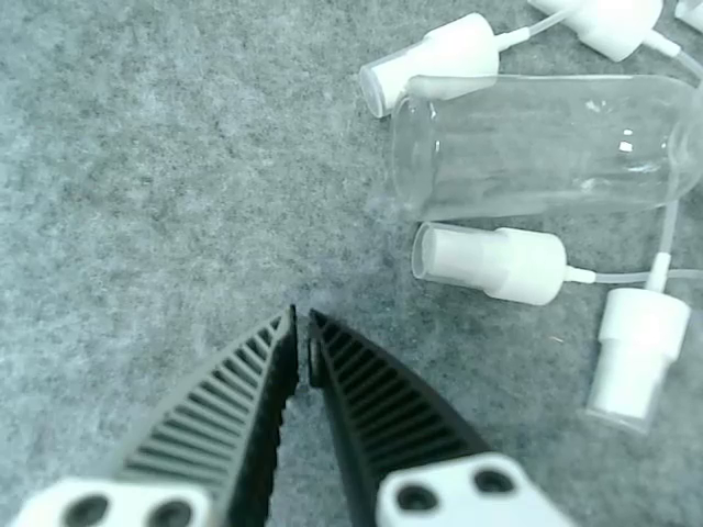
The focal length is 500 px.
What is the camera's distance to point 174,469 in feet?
0.262

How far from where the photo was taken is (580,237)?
175 mm

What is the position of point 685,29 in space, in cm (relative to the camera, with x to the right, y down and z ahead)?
(13.5, -9.0, 19.3)

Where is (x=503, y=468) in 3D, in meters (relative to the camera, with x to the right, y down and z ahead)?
(0.024, 0.030, 0.074)

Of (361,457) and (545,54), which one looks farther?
(545,54)

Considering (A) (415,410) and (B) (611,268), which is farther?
(B) (611,268)

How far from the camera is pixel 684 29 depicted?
0.635 ft

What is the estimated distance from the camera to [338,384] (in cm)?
10.3

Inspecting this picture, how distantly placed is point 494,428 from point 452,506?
0.110m

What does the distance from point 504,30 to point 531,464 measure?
0.154 metres

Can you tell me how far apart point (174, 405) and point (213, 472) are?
19 mm

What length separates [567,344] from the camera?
17.4 centimetres

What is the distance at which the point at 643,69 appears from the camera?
18.8 centimetres

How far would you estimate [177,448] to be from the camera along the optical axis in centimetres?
8.4

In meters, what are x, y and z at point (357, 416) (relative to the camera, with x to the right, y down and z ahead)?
(0.003, 0.029, 0.093)

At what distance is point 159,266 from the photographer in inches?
6.57

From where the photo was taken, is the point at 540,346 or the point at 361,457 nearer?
the point at 361,457

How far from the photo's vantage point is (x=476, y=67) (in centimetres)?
16.5

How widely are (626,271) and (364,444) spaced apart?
135 millimetres

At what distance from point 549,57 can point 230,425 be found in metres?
0.172

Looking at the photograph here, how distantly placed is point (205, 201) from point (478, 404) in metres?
0.115
